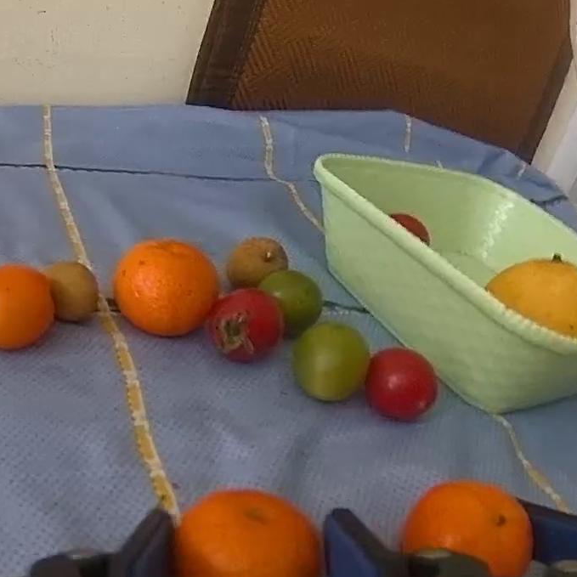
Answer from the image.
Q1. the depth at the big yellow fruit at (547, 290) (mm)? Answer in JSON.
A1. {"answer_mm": 254}

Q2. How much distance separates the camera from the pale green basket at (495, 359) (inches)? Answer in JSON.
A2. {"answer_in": 9.4}

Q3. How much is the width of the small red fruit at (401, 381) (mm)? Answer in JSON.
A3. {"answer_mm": 28}

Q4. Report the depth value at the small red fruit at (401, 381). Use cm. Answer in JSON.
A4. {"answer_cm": 22.9}

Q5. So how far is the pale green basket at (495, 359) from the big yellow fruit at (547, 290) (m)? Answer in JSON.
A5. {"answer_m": 0.047}

